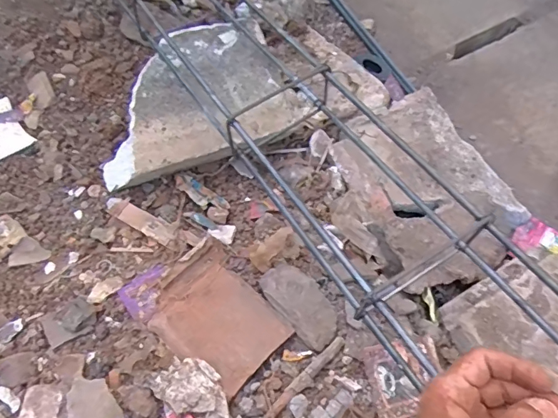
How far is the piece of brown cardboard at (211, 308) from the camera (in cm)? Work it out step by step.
Endpoints: (167, 270), (262, 364)
True size ≈ 16.5 cm
Size in the image = sqrt((262 - 167)^2 + (364 - 270)^2) = 134 px
Focal length ≈ 450 px
Distance from the camera = focal length * true size / size in the image = 450 * 16.5 / 134 = 55.4 cm
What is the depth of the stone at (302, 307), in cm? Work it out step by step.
Endpoints: (269, 269), (331, 341)
True size ≈ 12.0 cm
Size in the image = sqrt((331 - 269)^2 + (341 - 269)^2) = 95 px
Distance from the camera = focal length * true size / size in the image = 450 * 12.0 / 95 = 56.8 cm
